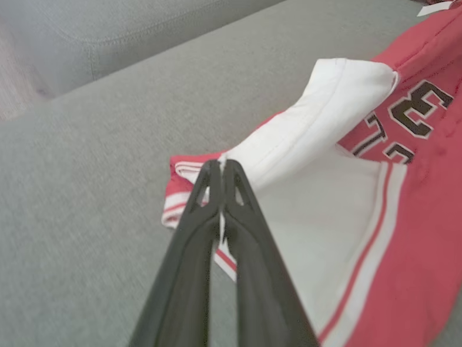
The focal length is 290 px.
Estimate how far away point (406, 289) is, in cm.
16.4
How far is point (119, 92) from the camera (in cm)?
30.0
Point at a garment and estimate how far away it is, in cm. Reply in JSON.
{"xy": [382, 165], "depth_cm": 22.5}
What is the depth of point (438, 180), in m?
0.22
